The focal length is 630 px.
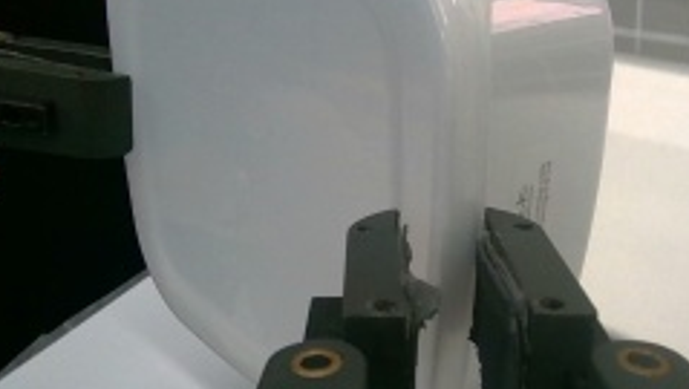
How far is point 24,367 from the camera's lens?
52.5cm

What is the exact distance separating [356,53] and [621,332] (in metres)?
0.116

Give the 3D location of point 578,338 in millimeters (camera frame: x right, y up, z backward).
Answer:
(27, -17, -70)

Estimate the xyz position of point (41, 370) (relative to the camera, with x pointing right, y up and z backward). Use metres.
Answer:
(-0.245, -0.144, -0.517)

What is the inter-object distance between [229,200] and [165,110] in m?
0.032

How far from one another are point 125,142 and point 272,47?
0.224 feet

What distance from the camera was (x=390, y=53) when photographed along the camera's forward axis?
0.101 m

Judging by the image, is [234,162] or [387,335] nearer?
[387,335]

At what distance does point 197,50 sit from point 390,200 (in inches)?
2.96

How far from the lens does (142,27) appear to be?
17.2 cm

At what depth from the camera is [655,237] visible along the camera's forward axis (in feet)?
0.649

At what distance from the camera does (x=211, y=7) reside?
0.147 m

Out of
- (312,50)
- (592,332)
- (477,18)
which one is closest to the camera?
(592,332)

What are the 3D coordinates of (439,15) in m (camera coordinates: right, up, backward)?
(0.014, 0.026, -0.093)

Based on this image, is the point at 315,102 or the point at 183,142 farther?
the point at 183,142

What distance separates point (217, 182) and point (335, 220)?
5.0 centimetres

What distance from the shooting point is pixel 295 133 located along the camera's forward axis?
0.445 ft

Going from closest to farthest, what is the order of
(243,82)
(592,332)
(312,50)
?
(592,332) < (312,50) < (243,82)

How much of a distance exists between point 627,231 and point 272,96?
0.431 ft

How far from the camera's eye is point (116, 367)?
1.627ft

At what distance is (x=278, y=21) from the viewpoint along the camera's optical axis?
0.127 m

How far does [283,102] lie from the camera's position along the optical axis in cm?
13.6
